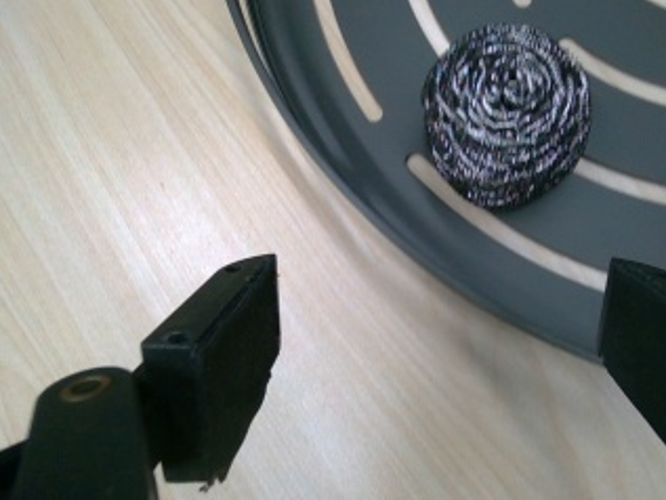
Does a 10 cm opening suffice to grasp the round steel-wool scourer across its width? Answer: Yep
